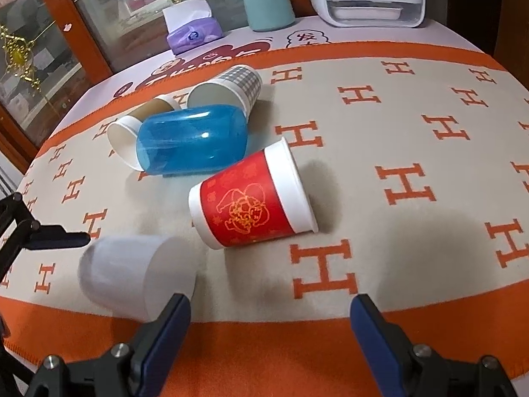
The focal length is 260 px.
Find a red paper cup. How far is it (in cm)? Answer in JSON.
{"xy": [254, 201], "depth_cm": 15.9}
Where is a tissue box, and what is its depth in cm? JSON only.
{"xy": [191, 28], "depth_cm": 47.9}
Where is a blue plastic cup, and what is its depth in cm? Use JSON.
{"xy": [193, 143], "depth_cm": 22.3}
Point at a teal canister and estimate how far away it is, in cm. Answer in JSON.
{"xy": [269, 5], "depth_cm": 41.9}
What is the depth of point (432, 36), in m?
0.368
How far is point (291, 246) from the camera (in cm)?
19.8
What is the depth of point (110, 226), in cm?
25.4
